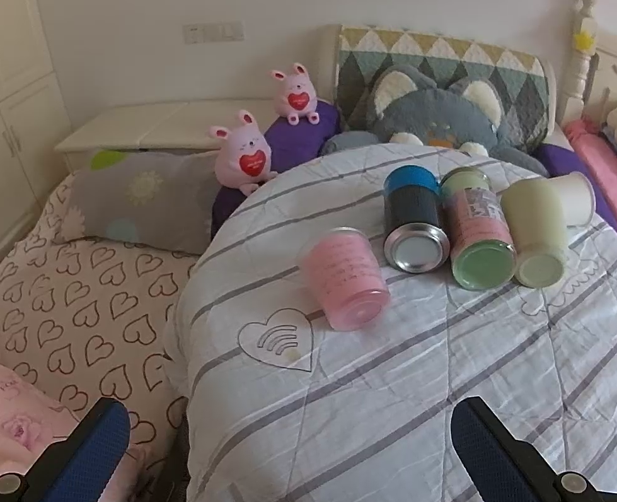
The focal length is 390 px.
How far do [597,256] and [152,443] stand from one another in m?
0.807

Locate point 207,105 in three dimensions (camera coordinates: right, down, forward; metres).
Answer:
(-0.402, -0.604, 1.476)

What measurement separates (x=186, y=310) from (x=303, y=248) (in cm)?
13.6

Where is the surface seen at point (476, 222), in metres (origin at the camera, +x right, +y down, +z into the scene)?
(0.159, -0.030, 0.345)

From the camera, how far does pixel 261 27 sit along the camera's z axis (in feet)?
4.116

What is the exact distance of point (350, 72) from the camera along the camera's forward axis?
3.584 feet

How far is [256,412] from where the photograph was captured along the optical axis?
271 millimetres

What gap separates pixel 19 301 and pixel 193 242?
0.596m

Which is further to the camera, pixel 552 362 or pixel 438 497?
pixel 552 362

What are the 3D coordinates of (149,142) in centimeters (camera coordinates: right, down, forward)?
(-55.0, -39.3, 125.1)

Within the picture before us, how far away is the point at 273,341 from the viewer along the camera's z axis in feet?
1.042

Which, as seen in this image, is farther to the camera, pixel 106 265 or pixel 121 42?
pixel 121 42

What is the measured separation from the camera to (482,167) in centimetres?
54.2

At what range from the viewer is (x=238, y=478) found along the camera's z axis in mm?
254

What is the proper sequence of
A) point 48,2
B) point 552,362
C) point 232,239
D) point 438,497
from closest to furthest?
point 438,497 < point 552,362 < point 232,239 < point 48,2

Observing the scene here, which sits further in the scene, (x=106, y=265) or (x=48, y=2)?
(x=48, y=2)

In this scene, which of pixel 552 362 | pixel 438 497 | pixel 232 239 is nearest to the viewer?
pixel 438 497

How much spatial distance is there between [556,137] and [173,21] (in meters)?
1.440

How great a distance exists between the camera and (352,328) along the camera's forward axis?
12.69 inches

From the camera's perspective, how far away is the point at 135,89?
1.536 metres

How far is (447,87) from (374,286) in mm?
927

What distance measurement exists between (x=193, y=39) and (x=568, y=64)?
1.390m

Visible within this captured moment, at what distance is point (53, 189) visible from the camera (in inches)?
66.69
